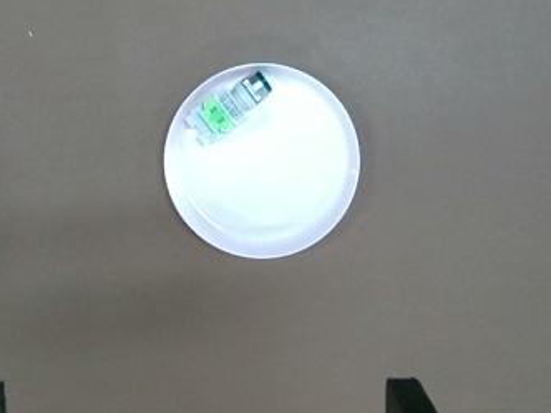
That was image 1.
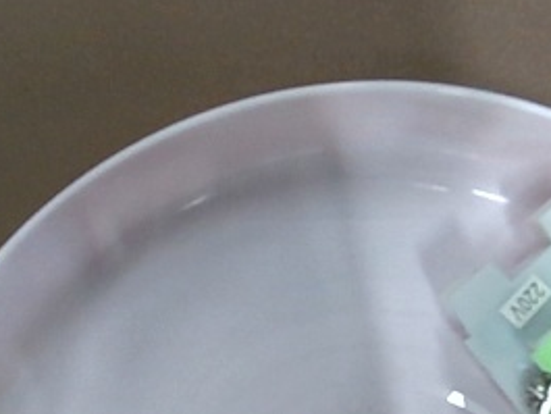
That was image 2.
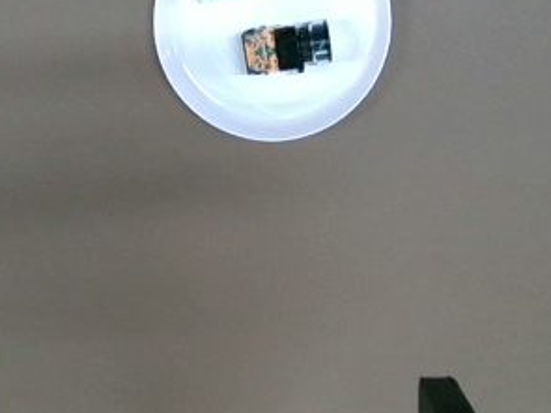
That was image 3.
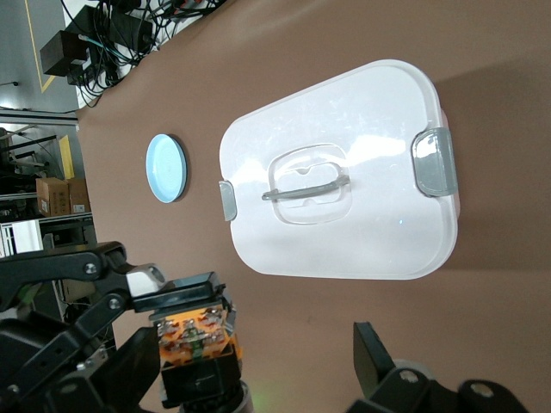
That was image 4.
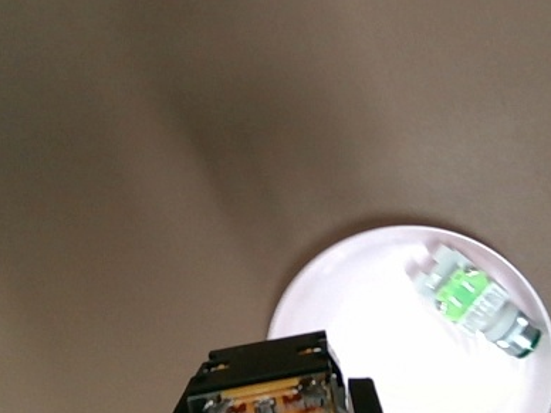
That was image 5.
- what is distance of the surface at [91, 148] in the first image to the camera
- 61.8 centimeters
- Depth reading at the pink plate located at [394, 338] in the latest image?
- 36.1 centimeters
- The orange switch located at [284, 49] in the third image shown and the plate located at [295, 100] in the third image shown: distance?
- 5.1 centimeters
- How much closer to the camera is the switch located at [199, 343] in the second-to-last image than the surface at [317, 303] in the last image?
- 22.4 centimeters
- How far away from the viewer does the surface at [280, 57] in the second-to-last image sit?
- 62.1 centimeters
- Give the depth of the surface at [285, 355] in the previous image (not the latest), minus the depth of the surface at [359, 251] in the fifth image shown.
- 35.7 centimeters
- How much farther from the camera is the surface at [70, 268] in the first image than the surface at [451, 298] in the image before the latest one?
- 15.7 centimeters
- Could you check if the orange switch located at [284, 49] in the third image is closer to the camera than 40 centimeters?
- no
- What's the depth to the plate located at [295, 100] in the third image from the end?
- 58.4 centimeters
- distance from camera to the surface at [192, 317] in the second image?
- 15.7 centimeters
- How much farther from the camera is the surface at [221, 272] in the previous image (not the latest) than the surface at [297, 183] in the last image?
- 45.6 centimeters
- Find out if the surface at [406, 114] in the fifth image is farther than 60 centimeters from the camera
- no
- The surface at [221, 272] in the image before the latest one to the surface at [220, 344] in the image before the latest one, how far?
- 69.5 centimeters
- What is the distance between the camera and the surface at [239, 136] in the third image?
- 59.7 centimeters
